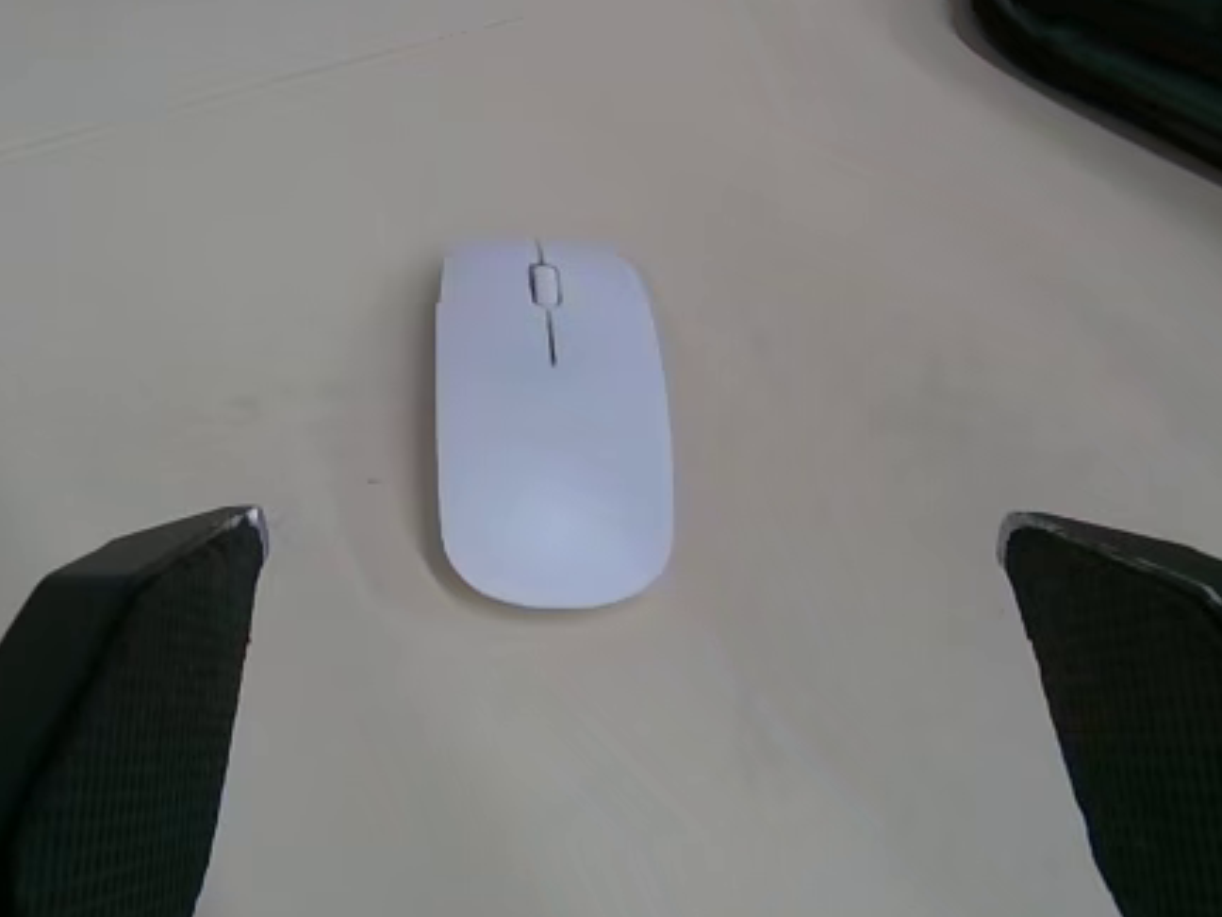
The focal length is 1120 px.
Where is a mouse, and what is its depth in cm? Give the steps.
Pixel: (553, 389)
Edge pixels: (437, 424), (668, 424)
Apparent size = 668 - 437 = 231 px
Real size ≈ 5.6 cm
Distance from the camera = focal length × real size / apparent size = 1120 × 5.6 / 231 = 27.2 cm
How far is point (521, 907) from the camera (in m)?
0.214
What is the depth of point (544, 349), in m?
0.283
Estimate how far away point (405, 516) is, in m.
0.264
